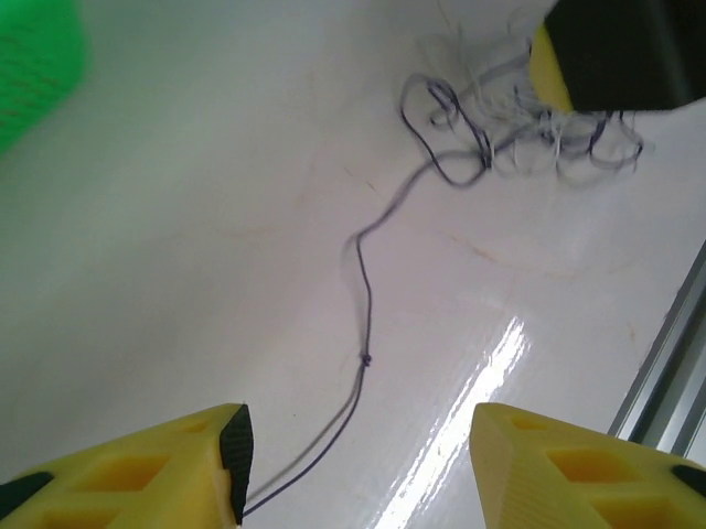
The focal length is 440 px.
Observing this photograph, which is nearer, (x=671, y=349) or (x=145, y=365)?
(x=145, y=365)

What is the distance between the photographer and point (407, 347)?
0.763 ft

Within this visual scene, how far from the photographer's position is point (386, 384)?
8.91 inches

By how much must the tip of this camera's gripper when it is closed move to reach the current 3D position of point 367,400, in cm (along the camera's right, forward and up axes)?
(0.6, 12.9, -3.5)

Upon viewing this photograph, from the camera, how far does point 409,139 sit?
0.259 m

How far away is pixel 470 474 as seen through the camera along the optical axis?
225mm

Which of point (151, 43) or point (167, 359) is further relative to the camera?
point (151, 43)

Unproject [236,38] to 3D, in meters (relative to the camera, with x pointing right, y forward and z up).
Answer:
(-0.068, 0.251, 0.132)

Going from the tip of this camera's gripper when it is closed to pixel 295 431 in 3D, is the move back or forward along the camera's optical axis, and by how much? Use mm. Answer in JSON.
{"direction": "forward", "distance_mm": 119}

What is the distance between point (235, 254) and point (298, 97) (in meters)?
0.099

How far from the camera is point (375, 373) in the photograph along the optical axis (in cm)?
22.6

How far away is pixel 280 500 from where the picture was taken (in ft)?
0.673

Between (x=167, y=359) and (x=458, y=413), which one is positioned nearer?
(x=167, y=359)

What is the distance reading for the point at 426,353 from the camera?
23.4 centimetres

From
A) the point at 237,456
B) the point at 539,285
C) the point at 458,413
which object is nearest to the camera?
the point at 237,456

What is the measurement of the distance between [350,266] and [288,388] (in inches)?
2.80

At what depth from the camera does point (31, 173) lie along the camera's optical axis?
214 millimetres

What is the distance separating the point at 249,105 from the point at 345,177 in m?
0.068

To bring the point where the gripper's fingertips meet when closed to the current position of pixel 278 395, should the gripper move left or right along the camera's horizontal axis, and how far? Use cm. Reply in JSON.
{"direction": "left", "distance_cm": 3.9}

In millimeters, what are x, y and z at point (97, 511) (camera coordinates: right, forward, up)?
(-36, 60, -34)

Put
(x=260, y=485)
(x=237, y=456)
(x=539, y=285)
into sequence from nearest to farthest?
(x=237, y=456) → (x=260, y=485) → (x=539, y=285)

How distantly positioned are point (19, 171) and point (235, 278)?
119 millimetres

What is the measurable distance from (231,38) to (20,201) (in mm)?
142

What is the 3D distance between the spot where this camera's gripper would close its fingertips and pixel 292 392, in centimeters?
13.1

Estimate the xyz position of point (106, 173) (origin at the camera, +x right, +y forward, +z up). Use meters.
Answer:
(-0.127, 0.221, 0.047)

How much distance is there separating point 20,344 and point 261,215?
0.417ft

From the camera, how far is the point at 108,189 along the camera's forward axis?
0.220 meters
